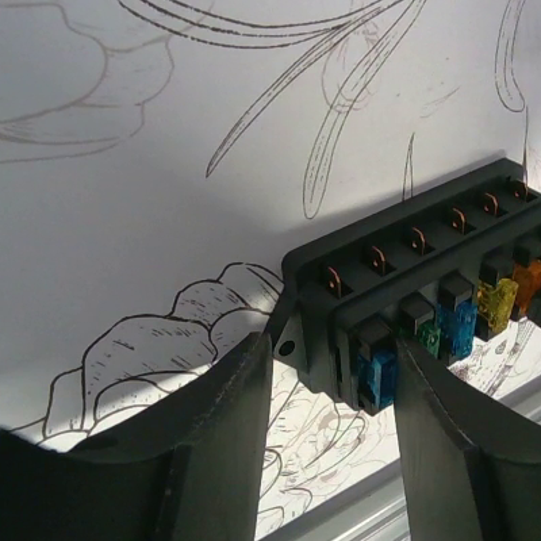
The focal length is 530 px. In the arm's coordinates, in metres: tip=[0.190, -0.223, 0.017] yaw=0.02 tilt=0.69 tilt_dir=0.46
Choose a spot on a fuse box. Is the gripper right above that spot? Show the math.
Fuse box: pixel (425, 273)
Where the gripper would land: (315, 344)
Gap right in the picture ≈ 0.030 m
Gap up in the picture ≈ 0.017 m
Picture right, in the arm's axes = (cos(yaw), sin(yaw)) = (cos(0.02), sin(0.02)) = (1.000, 0.020)
Picture up, in the arm's axes = (-sin(yaw), cos(yaw)) = (-0.020, 1.000)
Move = gap right × picture right + gap up × picture up = 0.030 × (1.000, 0.020) + 0.017 × (-0.020, 1.000) = (0.030, 0.018) m
Goal = tip + move = (0.190, -0.223) + (0.030, 0.018) = (0.220, -0.205) m
Distance to move = √(0.030² + 0.018²) = 0.035 m
Lined up (within 0.02 m)? 0.035 ≥ 0.02, so no
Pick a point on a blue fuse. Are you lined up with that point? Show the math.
Blue fuse: pixel (376, 376)
Where the gripper would land: (315, 344)
Gap right in the picture ≈ 0.006 m
Gap up in the picture ≈ 0.000 m
Picture right, in the arm's axes = (cos(yaw), sin(yaw)) = (cos(0.02), sin(0.02)) = (1.000, 0.020)
Picture up, in the arm's axes = (-sin(yaw), cos(yaw)) = (-0.020, 1.000)
Move = gap right × picture right + gap up × picture up = 0.006 × (1.000, 0.020) + 0.000 × (-0.020, 1.000) = (0.006, 0.000) m
Goal = tip + move = (0.190, -0.223) + (0.006, 0.000) = (0.196, -0.223) m
Distance to move = √(0.006² + 0.000²) = 0.006 m
Lined up (within 0.02 m)? 0.006 < 0.02, so yes
